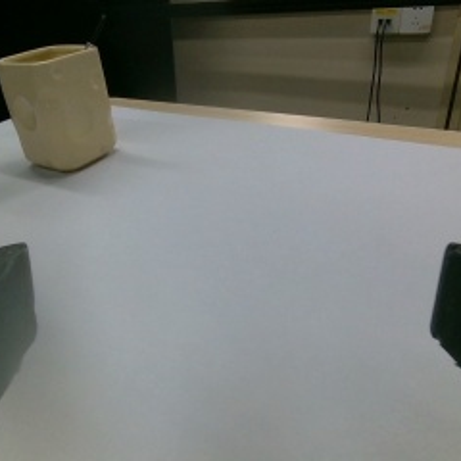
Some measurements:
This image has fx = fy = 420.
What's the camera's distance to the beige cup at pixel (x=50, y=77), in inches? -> 14.7 in
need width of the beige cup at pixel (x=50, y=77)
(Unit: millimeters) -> 95 mm
